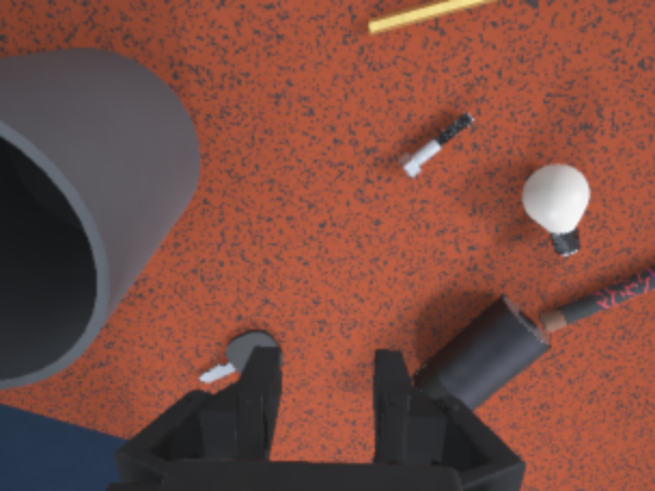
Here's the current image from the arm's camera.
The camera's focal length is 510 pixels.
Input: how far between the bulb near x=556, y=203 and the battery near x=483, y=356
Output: ~7.6 cm.
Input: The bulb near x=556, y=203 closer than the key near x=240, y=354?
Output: Yes.
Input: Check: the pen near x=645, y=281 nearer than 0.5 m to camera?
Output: Yes.
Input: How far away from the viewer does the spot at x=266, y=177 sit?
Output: ~22.5 cm.
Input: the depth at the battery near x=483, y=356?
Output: ~23.0 cm.
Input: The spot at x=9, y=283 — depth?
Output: ~18.2 cm.
